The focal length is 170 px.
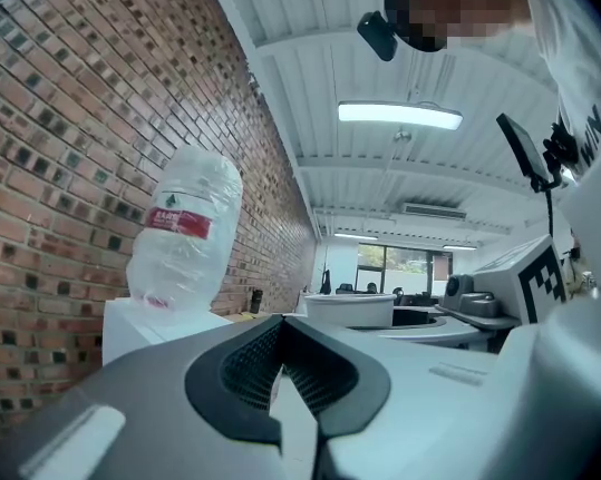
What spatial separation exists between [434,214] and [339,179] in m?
1.95

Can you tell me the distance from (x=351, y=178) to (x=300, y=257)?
1736 mm

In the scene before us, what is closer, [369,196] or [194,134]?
[194,134]

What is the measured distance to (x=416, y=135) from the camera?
5.677ft

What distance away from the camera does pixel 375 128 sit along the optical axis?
1.81m

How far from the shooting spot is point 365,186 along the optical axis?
9.845ft

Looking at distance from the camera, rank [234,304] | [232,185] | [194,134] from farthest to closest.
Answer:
[234,304]
[194,134]
[232,185]

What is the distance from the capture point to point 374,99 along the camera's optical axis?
56.85 inches

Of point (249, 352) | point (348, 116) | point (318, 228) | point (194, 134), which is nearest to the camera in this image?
point (249, 352)

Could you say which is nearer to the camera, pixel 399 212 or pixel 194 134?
pixel 194 134

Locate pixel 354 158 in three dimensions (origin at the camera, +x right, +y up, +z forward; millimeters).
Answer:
(816, 1206, 2351)

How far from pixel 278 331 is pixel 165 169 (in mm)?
484

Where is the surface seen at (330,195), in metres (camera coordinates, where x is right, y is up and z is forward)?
(0.643, 0.938, 3.495)

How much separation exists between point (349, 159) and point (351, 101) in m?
1.21

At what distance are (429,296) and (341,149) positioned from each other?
3.87 m

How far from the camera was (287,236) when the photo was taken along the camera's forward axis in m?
2.25

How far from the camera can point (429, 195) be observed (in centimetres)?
281.7

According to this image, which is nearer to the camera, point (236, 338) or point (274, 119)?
point (236, 338)

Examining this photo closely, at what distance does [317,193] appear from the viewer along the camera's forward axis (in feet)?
11.41

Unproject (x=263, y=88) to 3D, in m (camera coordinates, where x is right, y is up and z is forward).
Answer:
(-0.274, 1.283, 1.108)

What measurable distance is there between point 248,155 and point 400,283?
4.99 m

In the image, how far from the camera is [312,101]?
5.211 feet

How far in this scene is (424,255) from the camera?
4.39 meters
